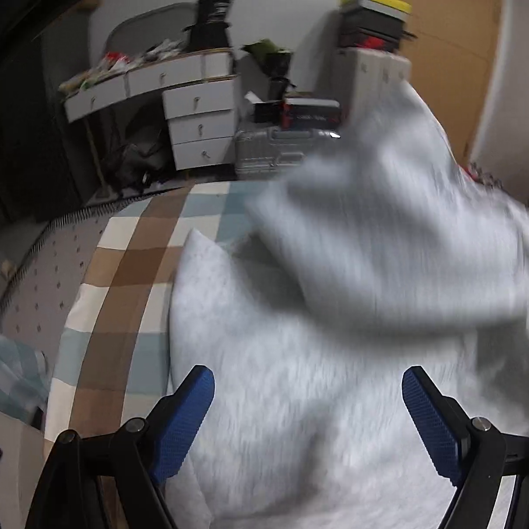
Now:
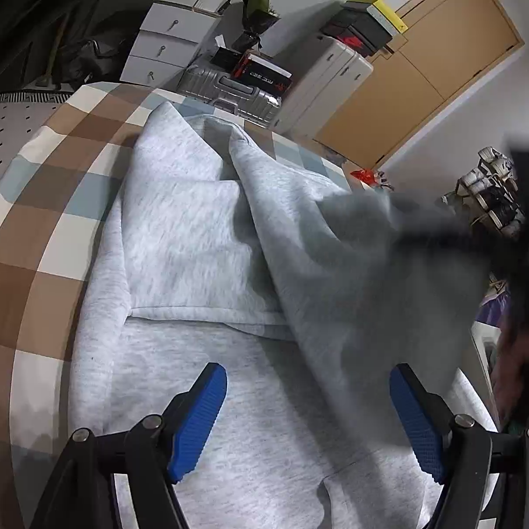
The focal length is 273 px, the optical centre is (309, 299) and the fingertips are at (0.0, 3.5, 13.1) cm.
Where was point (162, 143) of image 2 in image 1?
[203, 288]
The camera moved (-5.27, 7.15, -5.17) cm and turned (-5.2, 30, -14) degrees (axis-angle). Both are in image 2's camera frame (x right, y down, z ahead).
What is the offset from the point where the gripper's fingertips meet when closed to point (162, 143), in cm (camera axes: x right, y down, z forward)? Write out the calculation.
Same point in image 1: (203, 288)
Lens distortion: too large to triangulate
Depth: about 20.7 cm
Right of the camera: about -14.4 cm
Down from the camera: about -15.4 cm
Offset = (right, down, depth) - fingertips = (-14.4, -15.4, 20.7) - (0.0, 3.5, 13.1) = (-14.4, -18.9, 7.6) cm
Would closing now pinch that exact spot? no
